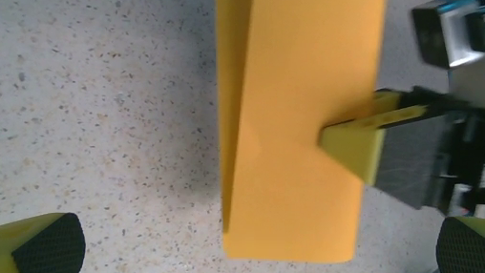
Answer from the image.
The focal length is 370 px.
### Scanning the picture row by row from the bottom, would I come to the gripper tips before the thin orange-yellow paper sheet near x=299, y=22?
Yes.

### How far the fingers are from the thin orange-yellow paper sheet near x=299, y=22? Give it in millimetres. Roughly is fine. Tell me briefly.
148 millimeters, roughly.

